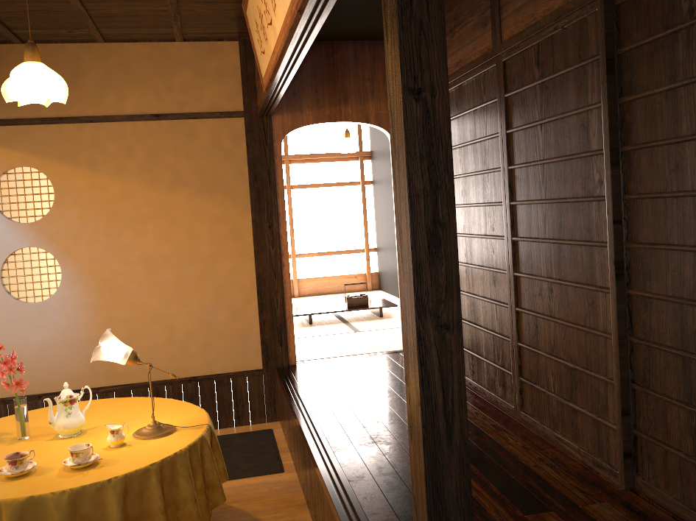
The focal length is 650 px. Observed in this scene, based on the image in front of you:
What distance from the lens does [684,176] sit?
7.52 ft

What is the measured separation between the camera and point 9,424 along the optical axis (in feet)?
10.9

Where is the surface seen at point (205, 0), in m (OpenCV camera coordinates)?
(-0.90, -1.65, 4.09)

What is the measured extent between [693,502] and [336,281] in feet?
24.3

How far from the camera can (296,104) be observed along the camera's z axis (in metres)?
5.17

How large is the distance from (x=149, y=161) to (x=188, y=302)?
1.13 meters

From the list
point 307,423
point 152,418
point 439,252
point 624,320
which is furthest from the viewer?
point 307,423

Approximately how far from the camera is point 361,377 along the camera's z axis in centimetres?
477

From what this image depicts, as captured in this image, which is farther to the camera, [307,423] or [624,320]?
[307,423]

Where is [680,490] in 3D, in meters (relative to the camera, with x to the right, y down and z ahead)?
(1.24, 0.86, 2.47)

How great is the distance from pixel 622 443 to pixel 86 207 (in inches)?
156

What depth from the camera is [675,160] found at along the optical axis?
2.33 m

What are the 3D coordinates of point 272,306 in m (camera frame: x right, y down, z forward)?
(-0.60, 0.37, 5.23)

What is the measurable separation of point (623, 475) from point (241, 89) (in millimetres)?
3798

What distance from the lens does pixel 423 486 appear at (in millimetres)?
1434

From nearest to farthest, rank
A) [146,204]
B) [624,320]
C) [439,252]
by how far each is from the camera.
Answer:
1. [439,252]
2. [624,320]
3. [146,204]

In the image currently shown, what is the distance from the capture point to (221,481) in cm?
315

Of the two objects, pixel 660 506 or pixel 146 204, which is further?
pixel 146 204

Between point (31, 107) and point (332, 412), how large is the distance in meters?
3.14

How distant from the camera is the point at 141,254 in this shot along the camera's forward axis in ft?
16.4

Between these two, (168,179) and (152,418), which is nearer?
(152,418)

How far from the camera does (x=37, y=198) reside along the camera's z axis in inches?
291

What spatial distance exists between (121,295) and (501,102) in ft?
10.4
